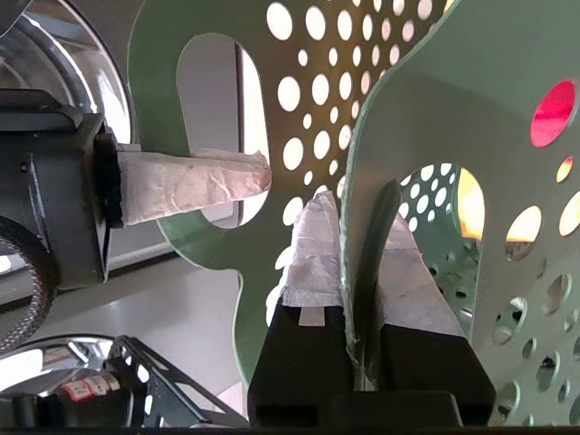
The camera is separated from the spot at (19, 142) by 12.7 centimetres.
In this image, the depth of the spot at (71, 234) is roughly 13.6 centimetres.
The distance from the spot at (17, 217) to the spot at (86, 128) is 3.6 centimetres.
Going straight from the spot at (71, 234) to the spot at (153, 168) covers 3.8 centimetres.
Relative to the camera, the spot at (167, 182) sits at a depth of 16.3 centimetres.
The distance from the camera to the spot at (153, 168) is 15.5 centimetres.
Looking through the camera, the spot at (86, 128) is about 13.7 centimetres away.
